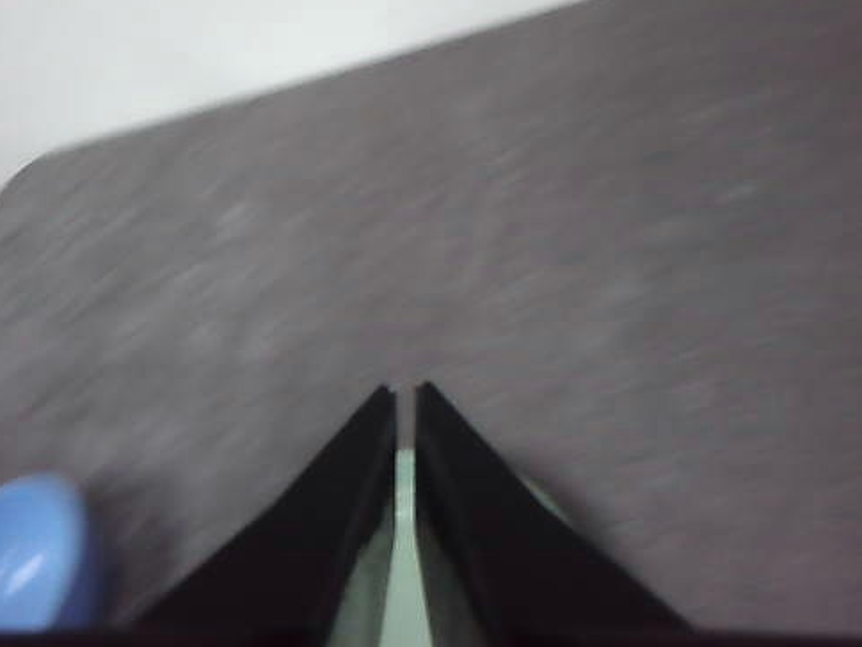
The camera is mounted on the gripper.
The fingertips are 24.5 centimetres off the table.
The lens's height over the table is 33.8 centimetres.
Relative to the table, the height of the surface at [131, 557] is 0.0 centimetres.
